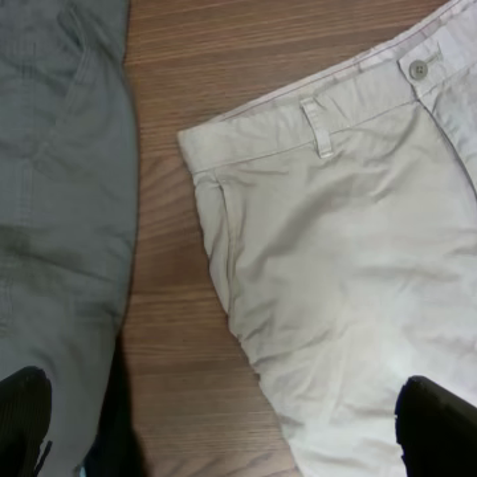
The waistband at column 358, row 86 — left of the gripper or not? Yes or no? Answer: no
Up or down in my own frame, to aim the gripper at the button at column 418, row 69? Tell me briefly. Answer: Shift up.
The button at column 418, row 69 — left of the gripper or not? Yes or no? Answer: no
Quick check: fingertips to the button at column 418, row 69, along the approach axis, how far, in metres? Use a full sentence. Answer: Along the tool axis, the button at column 418, row 69 sits beyond the tool tip by 0.347 metres.
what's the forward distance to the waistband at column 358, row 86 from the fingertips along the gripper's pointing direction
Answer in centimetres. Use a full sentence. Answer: Only counting the approach direction, the waistband at column 358, row 86 is forward of the fingertip plane by 34.3 centimetres.
